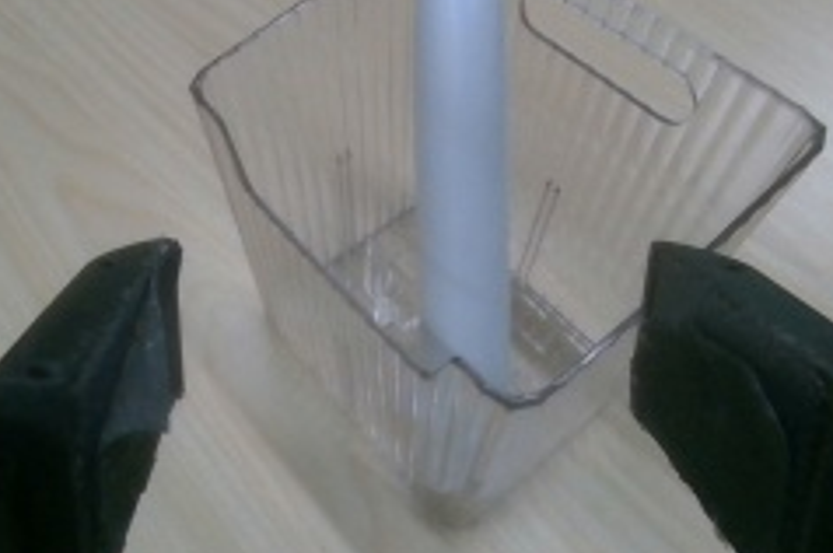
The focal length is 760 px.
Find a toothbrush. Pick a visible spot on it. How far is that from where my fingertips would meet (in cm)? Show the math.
Where the fingertips would meet: at (398, 282), depth ≈ 11.2 cm
Toothbrush: at (460, 19), depth ≈ 18.5 cm
Ahead = object depth - fingertip depth = 18.5 - 11.2 = 7.3 cm
Right of the fingertips ≈ 2.1 cm
Down from the fingertips ≈ -6.0 cm
Straight-line distance = √(ahead² + right² + down²) = √(7.3² + 2.1² + (-6.0)²) = 9.7 cm
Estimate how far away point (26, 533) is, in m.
0.068
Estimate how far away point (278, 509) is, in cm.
22.6
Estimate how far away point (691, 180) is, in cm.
18.7
